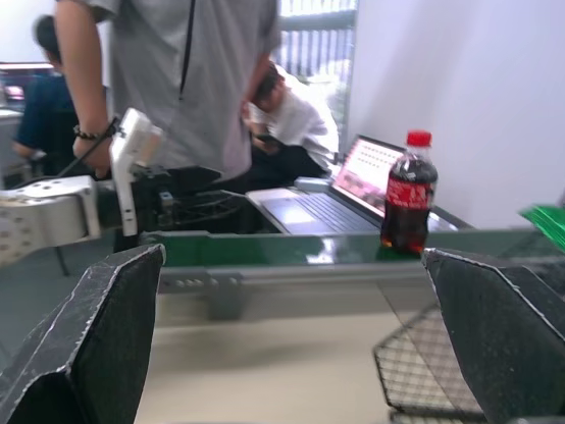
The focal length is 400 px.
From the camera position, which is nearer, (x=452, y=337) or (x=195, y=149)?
(x=452, y=337)

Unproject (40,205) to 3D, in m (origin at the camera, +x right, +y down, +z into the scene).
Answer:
(-0.206, -0.006, 0.333)

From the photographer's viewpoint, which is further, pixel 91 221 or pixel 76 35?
pixel 76 35

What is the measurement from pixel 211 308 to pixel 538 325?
0.432 meters

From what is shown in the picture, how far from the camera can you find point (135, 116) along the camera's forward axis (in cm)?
35.8

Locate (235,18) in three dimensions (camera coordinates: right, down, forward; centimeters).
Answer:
(-10.7, -43.5, 90.2)

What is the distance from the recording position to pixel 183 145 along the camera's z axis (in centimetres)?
94.1

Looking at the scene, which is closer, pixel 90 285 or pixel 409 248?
pixel 90 285

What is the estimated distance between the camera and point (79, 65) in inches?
30.68

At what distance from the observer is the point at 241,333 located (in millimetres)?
458

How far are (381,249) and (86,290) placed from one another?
0.502 metres

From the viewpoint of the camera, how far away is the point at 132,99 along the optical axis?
896 mm

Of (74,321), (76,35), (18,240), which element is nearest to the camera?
(74,321)

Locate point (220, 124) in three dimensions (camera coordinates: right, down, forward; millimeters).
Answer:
(-148, -208, 961)

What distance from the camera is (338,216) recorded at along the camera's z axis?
117.7 centimetres

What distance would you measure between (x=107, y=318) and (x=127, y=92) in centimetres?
93.1

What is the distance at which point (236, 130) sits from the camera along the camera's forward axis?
3.267 ft

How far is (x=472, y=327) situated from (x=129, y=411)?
6.9 centimetres

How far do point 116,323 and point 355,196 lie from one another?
1.173m

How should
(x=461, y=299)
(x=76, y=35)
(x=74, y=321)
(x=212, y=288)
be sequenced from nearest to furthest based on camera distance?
(x=74, y=321), (x=461, y=299), (x=212, y=288), (x=76, y=35)

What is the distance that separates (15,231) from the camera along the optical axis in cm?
32.5

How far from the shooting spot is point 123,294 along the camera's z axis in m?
0.073

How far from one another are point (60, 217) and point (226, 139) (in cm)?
66.5
